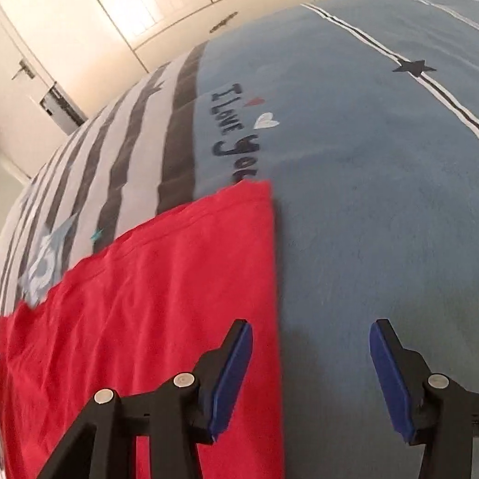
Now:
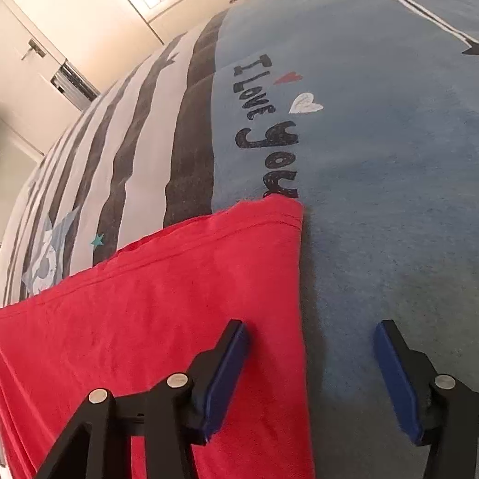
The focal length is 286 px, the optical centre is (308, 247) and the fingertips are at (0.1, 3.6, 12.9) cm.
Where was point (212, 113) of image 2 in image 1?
[194, 130]
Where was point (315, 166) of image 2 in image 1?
[272, 165]
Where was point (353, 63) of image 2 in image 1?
[305, 87]
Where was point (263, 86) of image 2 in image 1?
[234, 109]
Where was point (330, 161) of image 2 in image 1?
[282, 160]
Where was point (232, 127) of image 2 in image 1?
[210, 141]
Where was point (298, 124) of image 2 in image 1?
[260, 136]
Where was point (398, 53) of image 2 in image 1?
[341, 76]
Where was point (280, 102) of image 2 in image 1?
[247, 120]
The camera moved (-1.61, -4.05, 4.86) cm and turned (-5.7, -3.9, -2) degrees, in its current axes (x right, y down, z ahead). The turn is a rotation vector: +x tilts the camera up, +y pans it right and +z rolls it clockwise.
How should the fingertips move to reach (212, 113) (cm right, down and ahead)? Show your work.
Same point in image 1: (194, 130)
Lens distortion: significant, but it mostly cancels in the depth
With the camera's turn undone = (194, 130) rotated by (5.7, 3.9, 2) degrees = (216, 95)
Parallax in y = 95 - 113 = -18 px
Pixels from centre = 95 - 247 = -152 px
Depth = (focal length · move down - pixels from centre · move ahead) / parallax = (286 · (-4.05) - (-152) · 4.86) / (-18) = (-1158.3 - (-738.72)) / (-18) = -419.58 / (-18) = 23.3 cm
Right of the camera ≈ -8.9 cm
Down from the camera ≈ -12.4 cm
From the fingertips = (right, down, depth) - fingertips = (-8.9, -12.4, 23.3) - (0.1, 3.6, 12.9) = (-9.0, -16.0, 10.4) cm
Between the fingers? no
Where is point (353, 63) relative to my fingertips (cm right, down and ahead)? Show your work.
Same point in image 1: (305, 87)
Lens distortion: too large to triangulate
Depth by eye ≈ 19.5 cm
Right of the camera ≈ 3.7 cm
Down from the camera ≈ -15.0 cm
From the fingertips = (right, down, depth) - fingertips = (3.7, -15.0, 19.5) - (0.1, 3.6, 12.9) = (3.6, -18.6, 6.6) cm
Between the fingers? no
